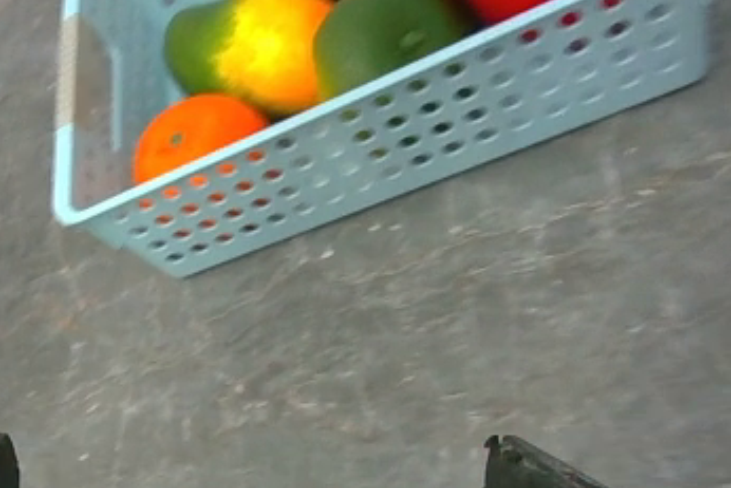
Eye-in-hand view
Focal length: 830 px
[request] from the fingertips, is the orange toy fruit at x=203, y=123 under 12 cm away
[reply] no
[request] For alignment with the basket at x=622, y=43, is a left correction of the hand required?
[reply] no
